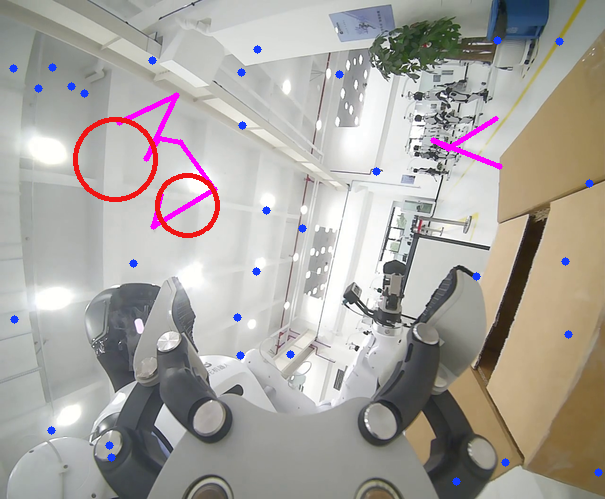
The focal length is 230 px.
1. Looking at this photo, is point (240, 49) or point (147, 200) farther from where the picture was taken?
point (147, 200)
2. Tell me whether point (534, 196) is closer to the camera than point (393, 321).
Yes.
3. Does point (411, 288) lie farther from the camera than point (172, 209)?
No.
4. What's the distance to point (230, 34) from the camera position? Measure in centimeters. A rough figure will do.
366
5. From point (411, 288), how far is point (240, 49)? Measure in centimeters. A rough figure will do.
528
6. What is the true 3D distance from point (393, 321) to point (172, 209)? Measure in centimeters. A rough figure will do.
558
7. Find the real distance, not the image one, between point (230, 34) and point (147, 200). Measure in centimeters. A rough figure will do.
346
